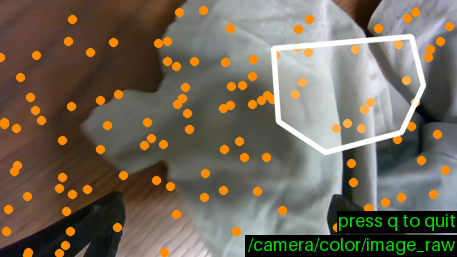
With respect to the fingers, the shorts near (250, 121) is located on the right.
